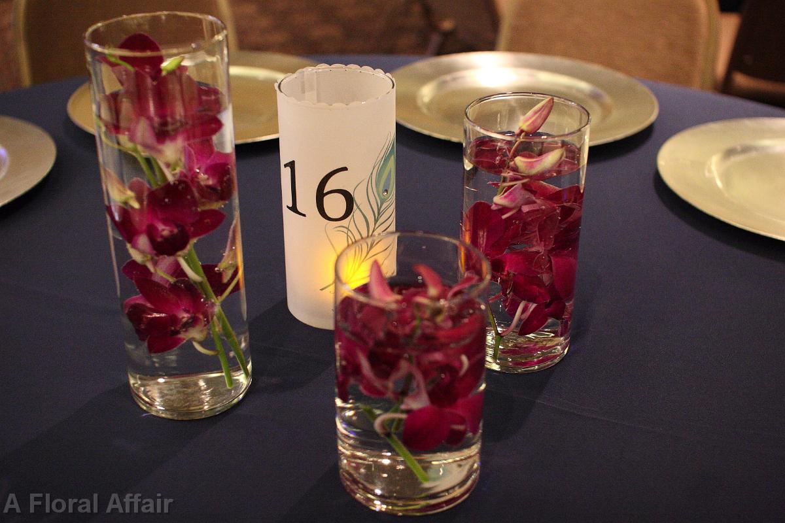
Q: Depth to the glass vase base at (403, 484), please.
a) 1832 millimeters b) 3790 millimeters c) 886 millimeters
A: c
Q: I need to know if the gold charger plate at (519, 72) is closer than 3000 millimeters to the camera.
a) Yes b) No
A: a
Q: how far is it the tall glass cylinder vase at (173, 207) to the glass vase base at (403, 484)
a) 242 millimeters b) 416 millimeters
A: a
Q: What's the distance from my viewpoint to the tall glass cylinder vase at (173, 207)?
a) 893 millimeters b) 1577 millimeters
A: a
Q: Camera distance of the green flower stem at (219, 311)?
a) 291 millimeters b) 959 millimeters c) 433 millimeters d) 644 millimeters
A: b
Q: distance camera the surface at (132, 411)
a) 985 millimeters b) 448 millimeters c) 2167 millimeters
A: a
Q: Estimate the distance between the camera and the surface at (703, 217).
a) 1272 millimeters b) 2186 millimeters
A: a
